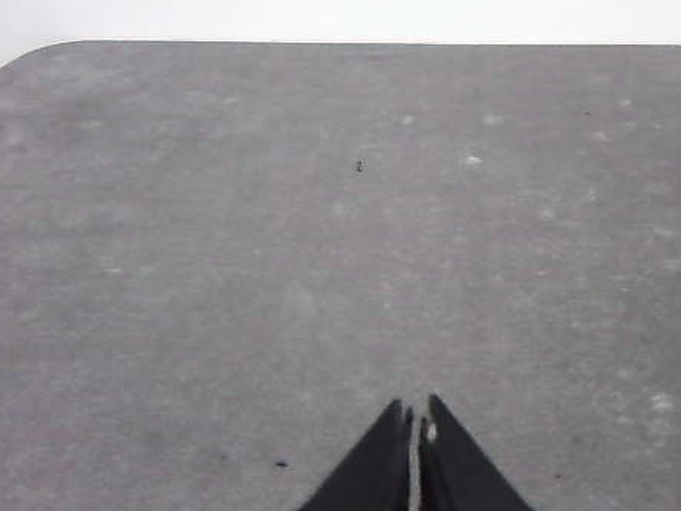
In the real scene, the spot at pixel (150,250) and the spot at pixel (259,46) are separated by 37.9 cm, point to point.
In this image, the depth of the spot at pixel (540,465) is roughly 25.0 cm.
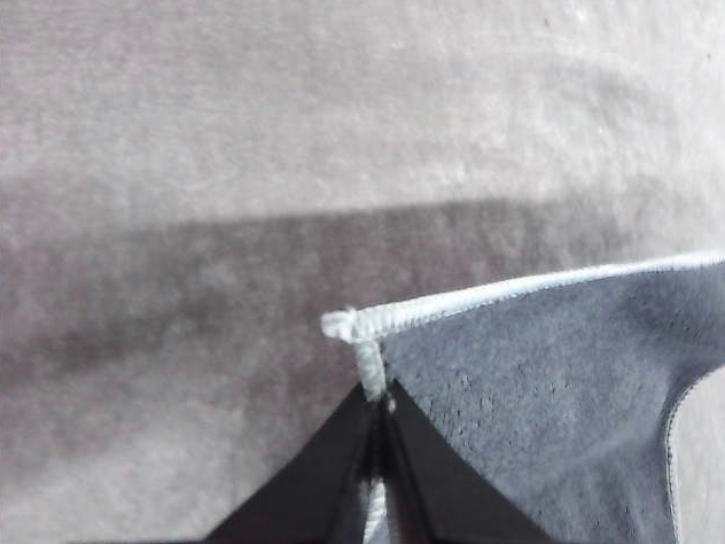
In the real scene, the spot at pixel (248,40) and the spot at pixel (146,344) are separated by 10.8 cm, point to point.
In this image, the depth of the spot at pixel (259,87) is roughly 18.3 cm.
